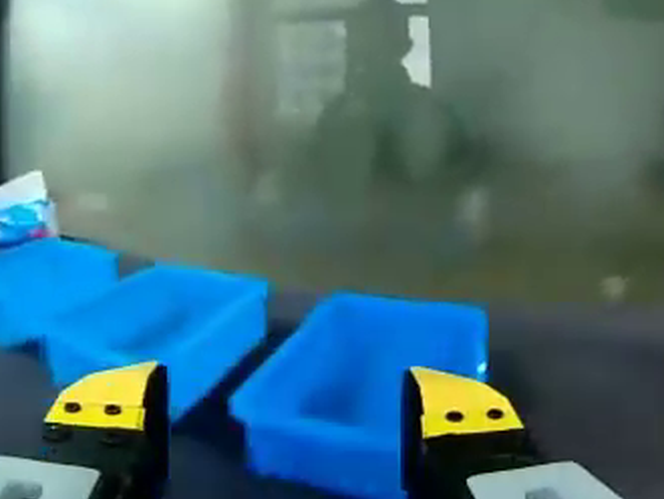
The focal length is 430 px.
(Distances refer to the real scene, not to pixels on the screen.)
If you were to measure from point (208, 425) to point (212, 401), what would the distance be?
0.97 inches

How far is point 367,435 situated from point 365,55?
14.47 inches

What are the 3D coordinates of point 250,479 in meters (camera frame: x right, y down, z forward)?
(-0.040, 0.127, 0.205)

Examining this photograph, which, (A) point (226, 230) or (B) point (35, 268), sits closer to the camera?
(B) point (35, 268)

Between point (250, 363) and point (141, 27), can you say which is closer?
point (250, 363)

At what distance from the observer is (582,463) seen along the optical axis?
0.20m

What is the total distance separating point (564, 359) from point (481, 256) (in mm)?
157

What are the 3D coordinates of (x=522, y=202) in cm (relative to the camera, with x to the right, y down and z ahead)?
(19.7, -4.2, 40.9)

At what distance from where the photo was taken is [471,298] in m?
0.45

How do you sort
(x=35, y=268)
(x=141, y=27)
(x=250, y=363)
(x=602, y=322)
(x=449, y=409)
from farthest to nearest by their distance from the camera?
(x=141, y=27) → (x=35, y=268) → (x=602, y=322) → (x=250, y=363) → (x=449, y=409)

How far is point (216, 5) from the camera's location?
43.9 centimetres

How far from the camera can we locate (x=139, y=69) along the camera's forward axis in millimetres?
497

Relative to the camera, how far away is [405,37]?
393 millimetres

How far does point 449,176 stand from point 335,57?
6.89 inches

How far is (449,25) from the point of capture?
1.236 feet

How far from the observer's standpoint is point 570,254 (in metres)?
0.41

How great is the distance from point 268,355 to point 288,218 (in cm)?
20.0

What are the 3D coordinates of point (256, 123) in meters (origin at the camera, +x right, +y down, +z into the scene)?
(-0.086, -0.144, 0.469)

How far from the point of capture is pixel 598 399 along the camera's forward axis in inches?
9.92

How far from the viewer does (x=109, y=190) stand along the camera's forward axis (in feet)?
1.87

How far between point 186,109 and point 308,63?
0.570 feet

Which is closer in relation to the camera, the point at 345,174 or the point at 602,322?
the point at 602,322

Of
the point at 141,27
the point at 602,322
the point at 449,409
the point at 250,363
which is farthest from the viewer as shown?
the point at 141,27
